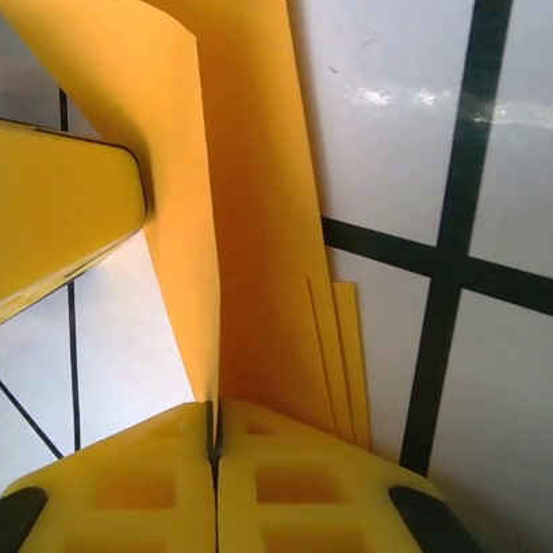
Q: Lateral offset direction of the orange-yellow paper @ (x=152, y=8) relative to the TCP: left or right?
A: Left.
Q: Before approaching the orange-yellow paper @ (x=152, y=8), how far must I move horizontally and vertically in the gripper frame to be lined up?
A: 1.0 cm to the left; 6.7 cm up.
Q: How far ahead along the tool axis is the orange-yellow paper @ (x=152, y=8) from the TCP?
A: Approx. 2.2 cm.
